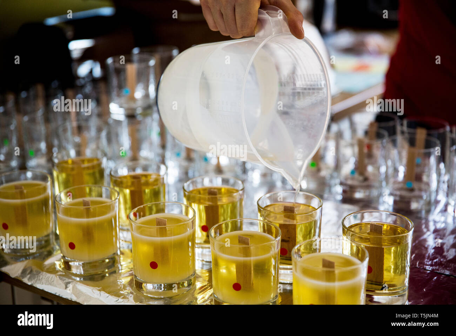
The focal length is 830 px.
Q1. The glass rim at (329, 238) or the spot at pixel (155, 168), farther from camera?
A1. spot at pixel (155, 168)

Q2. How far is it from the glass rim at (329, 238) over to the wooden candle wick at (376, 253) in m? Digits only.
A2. 0.052

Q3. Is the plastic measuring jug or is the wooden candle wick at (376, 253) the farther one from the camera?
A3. plastic measuring jug

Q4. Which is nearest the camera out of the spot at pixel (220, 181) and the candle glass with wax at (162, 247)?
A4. candle glass with wax at (162, 247)

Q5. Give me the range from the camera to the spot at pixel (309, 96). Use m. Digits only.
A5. 0.961

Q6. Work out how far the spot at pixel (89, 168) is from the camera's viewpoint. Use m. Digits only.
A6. 1.058

